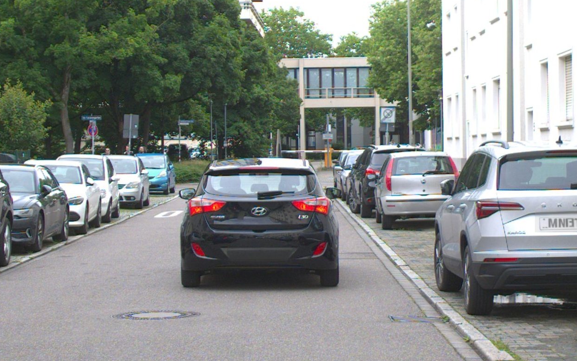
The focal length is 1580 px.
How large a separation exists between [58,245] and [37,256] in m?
2.61

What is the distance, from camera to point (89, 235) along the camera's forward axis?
3051cm

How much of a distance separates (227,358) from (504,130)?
110ft

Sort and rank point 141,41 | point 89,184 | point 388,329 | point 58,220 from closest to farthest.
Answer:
point 388,329 < point 58,220 < point 89,184 < point 141,41

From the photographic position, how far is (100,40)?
73.8 m

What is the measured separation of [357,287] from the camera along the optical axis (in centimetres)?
1784

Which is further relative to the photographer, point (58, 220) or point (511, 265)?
point (58, 220)

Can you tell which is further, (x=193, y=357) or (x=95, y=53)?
(x=95, y=53)

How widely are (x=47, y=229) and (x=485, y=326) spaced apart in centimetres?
1341

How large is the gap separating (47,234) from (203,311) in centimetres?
1121

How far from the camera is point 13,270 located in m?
22.2

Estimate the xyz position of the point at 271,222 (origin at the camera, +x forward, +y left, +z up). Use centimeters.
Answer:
(1688, 18, -44)

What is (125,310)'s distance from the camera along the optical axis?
15.5m

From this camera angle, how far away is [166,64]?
79.5m

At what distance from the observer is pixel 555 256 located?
1397 cm

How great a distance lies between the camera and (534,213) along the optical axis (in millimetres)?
13871

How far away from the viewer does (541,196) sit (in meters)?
13.8

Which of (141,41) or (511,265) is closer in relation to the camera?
(511,265)

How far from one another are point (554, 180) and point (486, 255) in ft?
2.92

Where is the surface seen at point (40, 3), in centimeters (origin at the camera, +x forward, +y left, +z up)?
(7282, 1139, 807)

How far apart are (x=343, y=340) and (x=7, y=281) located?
323 inches

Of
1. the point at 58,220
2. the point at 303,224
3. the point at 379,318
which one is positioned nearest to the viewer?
the point at 379,318

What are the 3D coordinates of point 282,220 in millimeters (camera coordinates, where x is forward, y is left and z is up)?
(16857, 59, -416)
